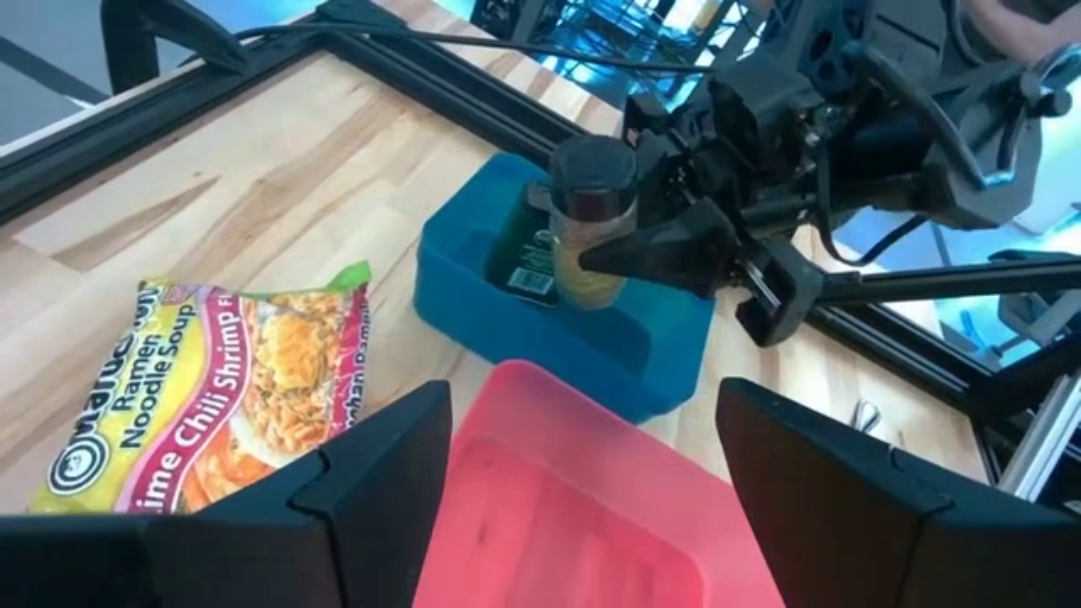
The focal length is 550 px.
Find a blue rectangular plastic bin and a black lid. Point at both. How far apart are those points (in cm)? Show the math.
Blue rectangular plastic bin: pixel (635, 348), depth ≈ 41.8 cm
Black lid: pixel (595, 168), depth ≈ 28.0 cm
Offset in the image plane ≈ 11.1 cm
Depth offset = 41.8 - 28.0 = 13.8 cm
Straight-line distance = √(offset in the image plane² + depth offset²) = √(11.1² + 13.8²) = 17.7 cm
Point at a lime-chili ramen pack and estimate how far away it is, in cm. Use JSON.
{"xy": [227, 389], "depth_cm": 23.9}
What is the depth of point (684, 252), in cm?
30.1
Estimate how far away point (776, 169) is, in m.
0.291
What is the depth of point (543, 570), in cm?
29.3
